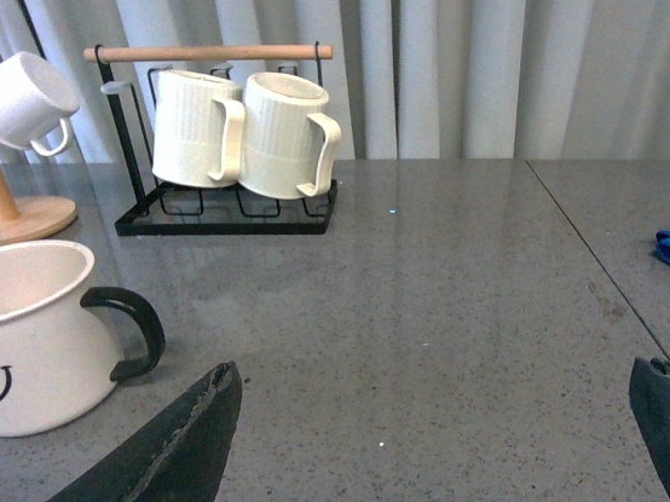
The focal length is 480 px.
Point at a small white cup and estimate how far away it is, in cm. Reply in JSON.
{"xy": [290, 137], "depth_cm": 43.3}
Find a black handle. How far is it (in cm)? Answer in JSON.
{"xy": [119, 299], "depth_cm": 27.9}
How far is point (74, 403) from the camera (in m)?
0.285
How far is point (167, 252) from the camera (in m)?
0.485
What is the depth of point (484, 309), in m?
0.393
